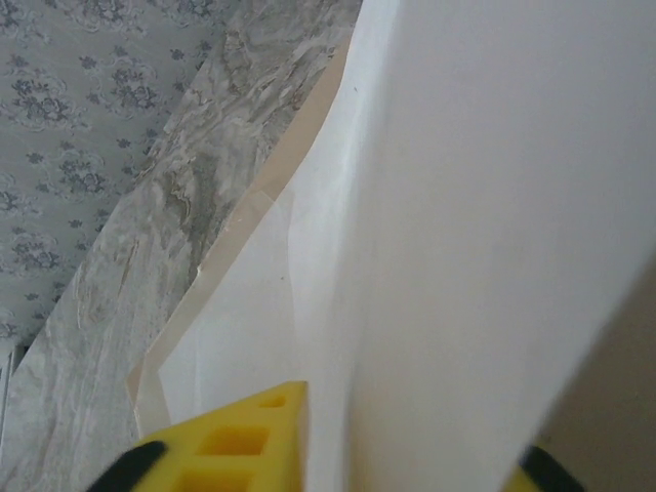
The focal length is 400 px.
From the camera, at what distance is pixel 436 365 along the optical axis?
13.1 centimetres

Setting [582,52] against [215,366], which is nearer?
[582,52]

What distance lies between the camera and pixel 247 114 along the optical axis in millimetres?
293

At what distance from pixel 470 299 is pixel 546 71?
0.086 meters

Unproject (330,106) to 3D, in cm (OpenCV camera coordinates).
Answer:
(0.1, -7.9, 22.5)

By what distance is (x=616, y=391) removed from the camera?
9.9 centimetres

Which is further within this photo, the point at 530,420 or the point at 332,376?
the point at 332,376

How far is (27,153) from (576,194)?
19.35 inches

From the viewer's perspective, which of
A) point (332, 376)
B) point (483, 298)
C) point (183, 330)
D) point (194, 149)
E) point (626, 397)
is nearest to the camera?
point (626, 397)

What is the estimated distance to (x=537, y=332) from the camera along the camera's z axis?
0.377 ft

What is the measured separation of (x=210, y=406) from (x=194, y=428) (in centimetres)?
15.2

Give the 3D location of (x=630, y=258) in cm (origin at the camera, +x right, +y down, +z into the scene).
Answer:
(8.1, 0.3, 10.6)

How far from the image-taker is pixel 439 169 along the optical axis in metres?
0.158

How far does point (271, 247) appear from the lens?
0.215 meters

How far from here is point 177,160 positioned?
0.353 metres

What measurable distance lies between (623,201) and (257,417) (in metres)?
0.112

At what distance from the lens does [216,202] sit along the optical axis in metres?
0.278

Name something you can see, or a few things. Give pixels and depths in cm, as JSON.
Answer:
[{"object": "sheet", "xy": [492, 256], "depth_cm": 13.1}]
